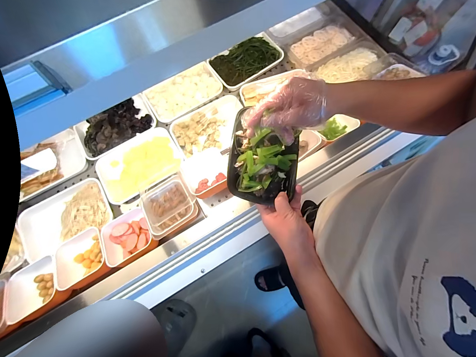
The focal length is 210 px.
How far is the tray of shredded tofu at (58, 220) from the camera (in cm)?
74.3
